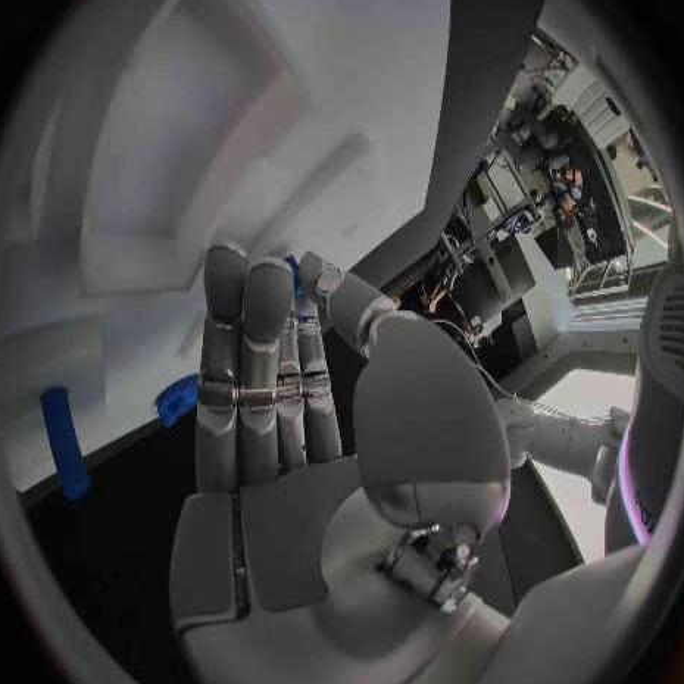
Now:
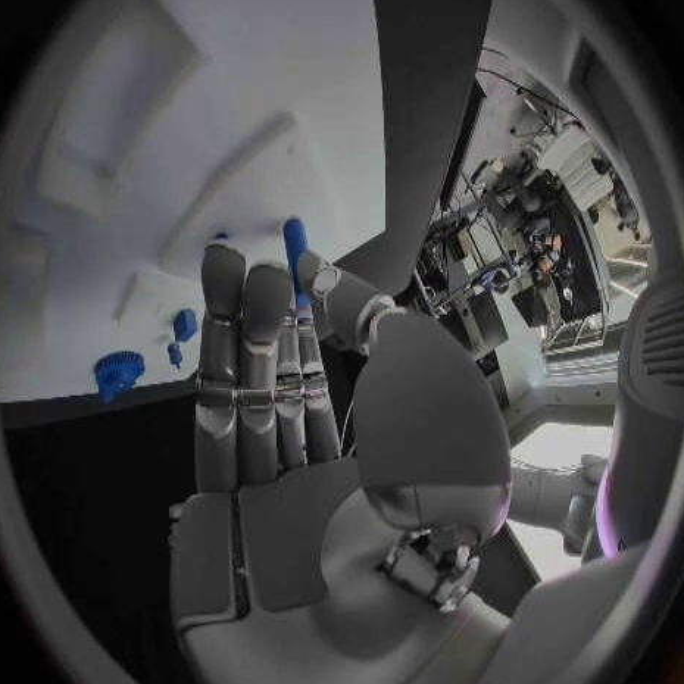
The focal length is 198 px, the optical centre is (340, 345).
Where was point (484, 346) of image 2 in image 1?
[511, 294]
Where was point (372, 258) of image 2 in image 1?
[409, 231]
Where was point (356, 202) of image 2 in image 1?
[404, 192]
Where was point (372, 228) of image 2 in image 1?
[414, 209]
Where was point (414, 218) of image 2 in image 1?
[450, 190]
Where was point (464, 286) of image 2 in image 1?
[488, 233]
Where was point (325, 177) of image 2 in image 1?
[382, 178]
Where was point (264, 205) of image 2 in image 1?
[327, 217]
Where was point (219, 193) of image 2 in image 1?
[287, 217]
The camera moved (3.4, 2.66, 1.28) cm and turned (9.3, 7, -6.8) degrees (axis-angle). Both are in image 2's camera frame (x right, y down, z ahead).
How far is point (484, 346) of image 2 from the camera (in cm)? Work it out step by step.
Match in image 1: (511, 294)
Lens distortion: too large to triangulate
Depth ≈ 102.2 cm
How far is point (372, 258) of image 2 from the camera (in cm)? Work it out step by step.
Match in image 1: (409, 231)
Lens distortion: too large to triangulate
Depth ≈ 28.9 cm
